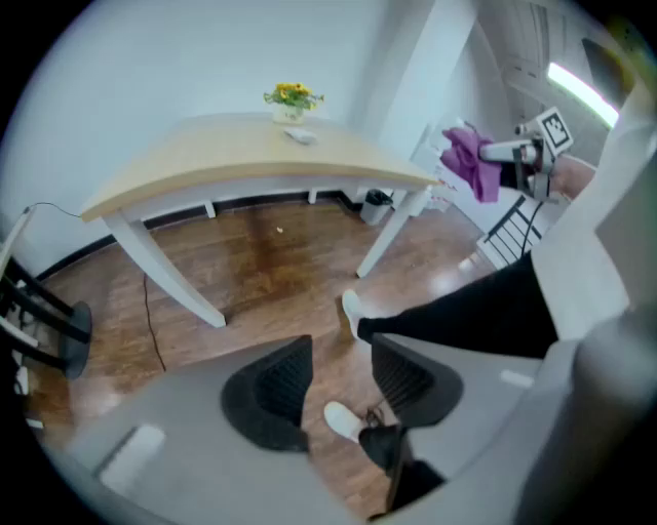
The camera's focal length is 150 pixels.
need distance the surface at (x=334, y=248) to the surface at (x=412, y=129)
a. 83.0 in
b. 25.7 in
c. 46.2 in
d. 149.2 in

c.

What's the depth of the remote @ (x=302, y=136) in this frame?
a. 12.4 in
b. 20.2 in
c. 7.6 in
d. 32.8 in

a.

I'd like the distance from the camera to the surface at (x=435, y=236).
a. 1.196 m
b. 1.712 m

b.

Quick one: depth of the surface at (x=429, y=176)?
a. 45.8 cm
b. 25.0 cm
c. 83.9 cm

a.

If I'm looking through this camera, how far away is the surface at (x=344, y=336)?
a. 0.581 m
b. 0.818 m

b.

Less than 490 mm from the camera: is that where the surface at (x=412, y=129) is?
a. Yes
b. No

b.

